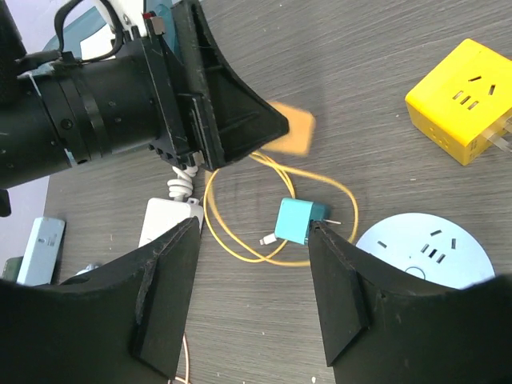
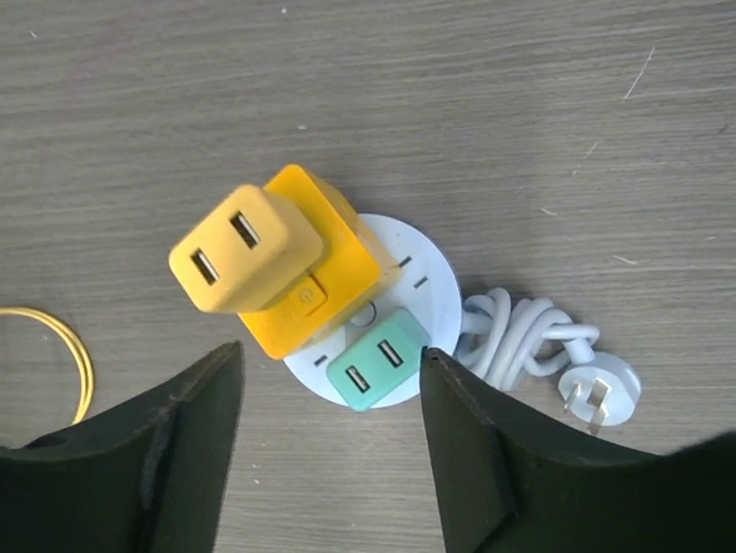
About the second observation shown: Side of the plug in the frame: right.
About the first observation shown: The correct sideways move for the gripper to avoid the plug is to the left.
